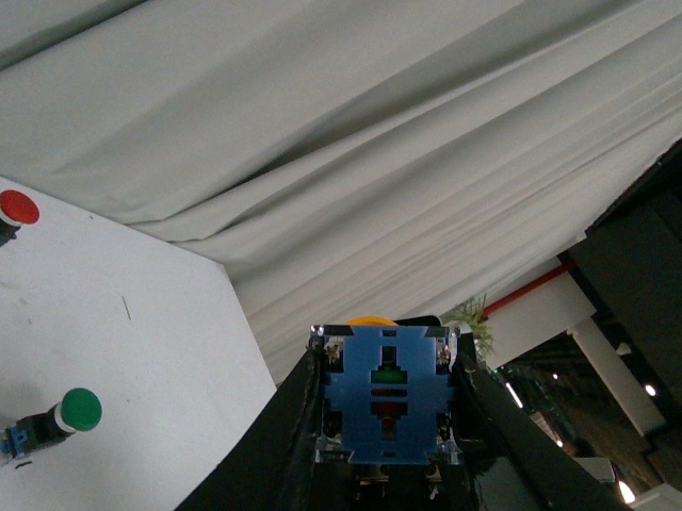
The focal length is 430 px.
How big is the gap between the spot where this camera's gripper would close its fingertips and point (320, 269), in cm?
94.8

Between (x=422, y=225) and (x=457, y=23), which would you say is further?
(x=422, y=225)

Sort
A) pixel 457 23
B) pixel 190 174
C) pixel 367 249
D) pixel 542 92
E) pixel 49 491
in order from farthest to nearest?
1. pixel 367 249
2. pixel 542 92
3. pixel 190 174
4. pixel 457 23
5. pixel 49 491

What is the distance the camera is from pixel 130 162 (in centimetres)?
55.7

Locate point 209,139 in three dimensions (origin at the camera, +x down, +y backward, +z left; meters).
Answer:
(-0.166, -0.578, 0.180)

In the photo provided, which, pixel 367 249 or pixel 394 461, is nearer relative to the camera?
pixel 394 461

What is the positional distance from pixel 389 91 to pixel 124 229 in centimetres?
48.8

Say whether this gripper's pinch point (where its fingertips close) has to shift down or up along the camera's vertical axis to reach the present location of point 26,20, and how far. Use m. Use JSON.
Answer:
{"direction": "up", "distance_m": 0.225}

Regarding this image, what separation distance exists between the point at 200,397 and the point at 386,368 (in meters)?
0.644

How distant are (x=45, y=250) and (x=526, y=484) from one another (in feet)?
1.961

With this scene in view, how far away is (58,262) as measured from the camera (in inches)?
20.73

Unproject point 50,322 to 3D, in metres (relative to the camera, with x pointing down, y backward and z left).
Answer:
(0.068, -0.471, 0.325)

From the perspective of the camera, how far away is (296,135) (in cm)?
64.6

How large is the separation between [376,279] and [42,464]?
1.065 m

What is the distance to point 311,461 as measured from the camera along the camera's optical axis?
90 millimetres

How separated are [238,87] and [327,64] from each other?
0.388 feet

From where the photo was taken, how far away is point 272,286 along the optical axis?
3.525ft

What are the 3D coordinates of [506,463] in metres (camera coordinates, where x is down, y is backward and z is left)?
(0.034, -0.071, -0.028)

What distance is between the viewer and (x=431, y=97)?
69.3cm

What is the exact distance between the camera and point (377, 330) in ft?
0.309

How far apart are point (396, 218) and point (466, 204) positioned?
26.8cm

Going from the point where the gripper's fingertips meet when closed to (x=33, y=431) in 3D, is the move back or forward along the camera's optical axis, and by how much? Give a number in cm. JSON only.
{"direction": "forward", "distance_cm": 24.4}

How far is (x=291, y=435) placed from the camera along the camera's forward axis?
71 mm

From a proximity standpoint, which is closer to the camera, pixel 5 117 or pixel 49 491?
pixel 49 491

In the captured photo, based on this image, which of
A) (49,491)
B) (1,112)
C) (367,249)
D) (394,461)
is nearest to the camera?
(394,461)

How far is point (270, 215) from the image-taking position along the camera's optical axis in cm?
81.7

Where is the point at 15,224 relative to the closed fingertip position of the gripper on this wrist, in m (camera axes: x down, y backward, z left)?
(-0.058, -0.306, 0.325)
